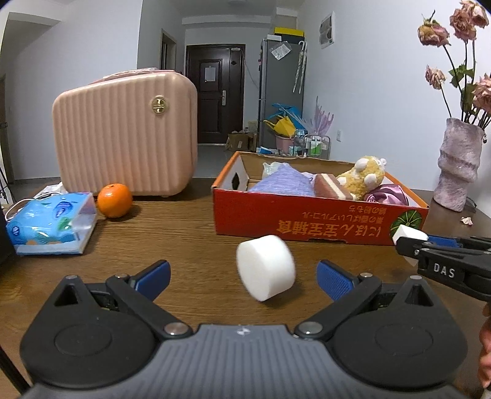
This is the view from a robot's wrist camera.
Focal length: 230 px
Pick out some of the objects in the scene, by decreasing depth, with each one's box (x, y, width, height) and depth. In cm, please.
- gray refrigerator: [258, 39, 45, 110], 254.4 cm
- pink suitcase: [52, 69, 145, 127], 35.1 cm
- orange fruit: [97, 183, 36, 35], 33.0 cm
- yellow plush toy: [337, 156, 49, 44], 32.0 cm
- purple cloth: [248, 163, 67, 34], 31.5 cm
- purple cloth: [364, 184, 45, 22], 30.5 cm
- red cardboard box: [212, 152, 217, 93], 30.1 cm

